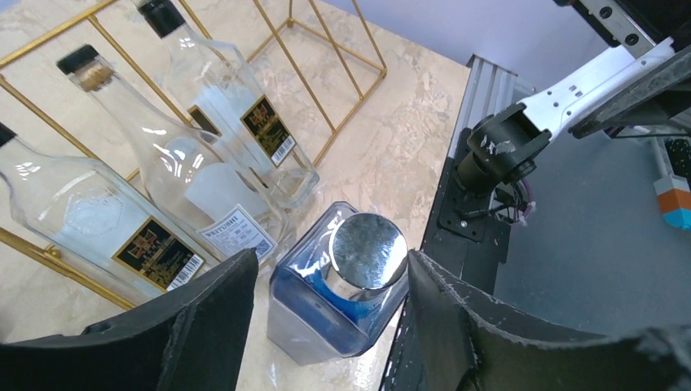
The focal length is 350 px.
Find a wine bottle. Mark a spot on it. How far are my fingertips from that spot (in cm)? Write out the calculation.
Where the fingertips would meet: pixel (331, 256), depth ≈ 14.8 cm
Wine bottle: pixel (209, 81), depth ≈ 33.4 cm
Forward = object depth − fingertip depth = 33.4 − 14.8 = 18.6 cm
Right of the fingertips ≈ -12.7 cm
Down from the fingertips ≈ -13.7 cm
Total distance = √(forward² + right² + down²) = √(18.6² + (-12.7)² + (-13.7)²) = 26.4 cm
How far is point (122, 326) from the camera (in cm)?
7.3
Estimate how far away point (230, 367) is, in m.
0.110
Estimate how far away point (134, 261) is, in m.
0.287
